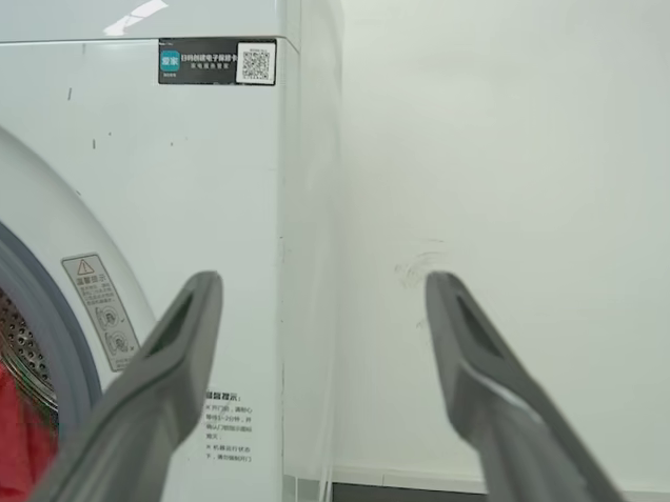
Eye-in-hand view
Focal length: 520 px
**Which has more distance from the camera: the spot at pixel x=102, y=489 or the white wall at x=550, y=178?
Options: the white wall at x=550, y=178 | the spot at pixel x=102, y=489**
the white wall at x=550, y=178

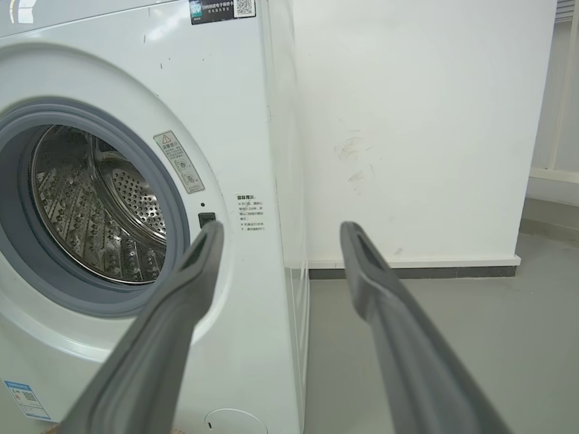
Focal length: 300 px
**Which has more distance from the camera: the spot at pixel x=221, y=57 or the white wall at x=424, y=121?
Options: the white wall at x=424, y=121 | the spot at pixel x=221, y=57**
the white wall at x=424, y=121

